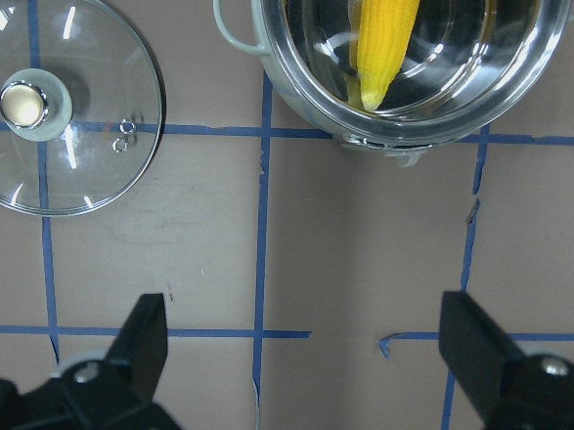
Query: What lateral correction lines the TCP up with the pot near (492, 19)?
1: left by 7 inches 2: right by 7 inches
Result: 2
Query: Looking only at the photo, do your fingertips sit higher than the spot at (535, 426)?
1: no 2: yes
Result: 2
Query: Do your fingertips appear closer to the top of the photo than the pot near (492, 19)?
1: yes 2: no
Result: 2
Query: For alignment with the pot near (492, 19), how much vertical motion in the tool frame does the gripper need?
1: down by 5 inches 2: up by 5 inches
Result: 2
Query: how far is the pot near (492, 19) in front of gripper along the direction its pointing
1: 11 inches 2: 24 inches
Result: 1
